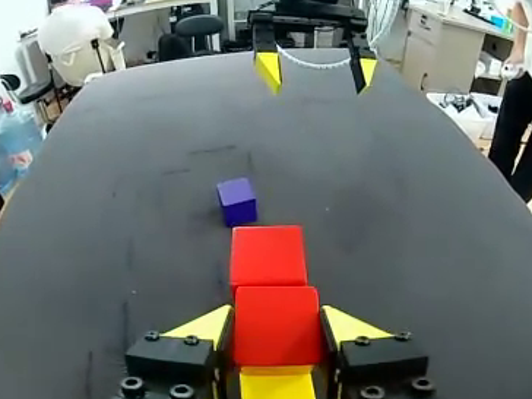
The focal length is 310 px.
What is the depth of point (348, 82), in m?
0.527
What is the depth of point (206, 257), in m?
0.264
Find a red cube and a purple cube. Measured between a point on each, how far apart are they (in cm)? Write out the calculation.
Red cube: at (276, 326), depth ≈ 9.7 cm
Purple cube: at (237, 198), depth ≈ 27.4 cm
Gap across the image ≈ 5.3 cm
Depth gap = 27.4 - 9.7 = 17.7 cm
Distance = sqrt(gap across the image^2 + depth gap^2) = sqrt(5.3^2 + 17.7^2) = 18.5 cm
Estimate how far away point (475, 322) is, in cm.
20.9
